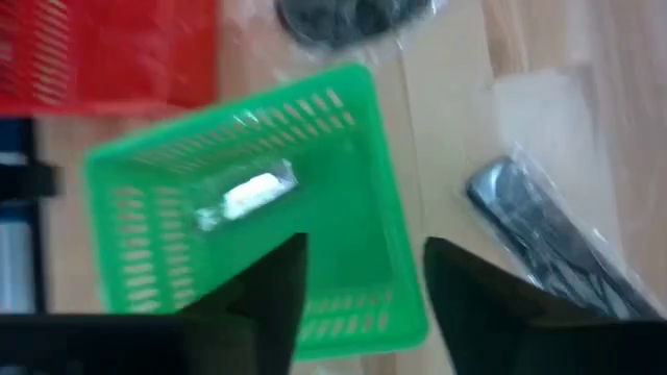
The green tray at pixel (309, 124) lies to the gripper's left.
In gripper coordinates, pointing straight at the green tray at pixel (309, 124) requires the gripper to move up.
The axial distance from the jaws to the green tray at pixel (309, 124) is 0.079 m.
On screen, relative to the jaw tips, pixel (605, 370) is lower.
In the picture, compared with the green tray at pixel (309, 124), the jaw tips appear lower.
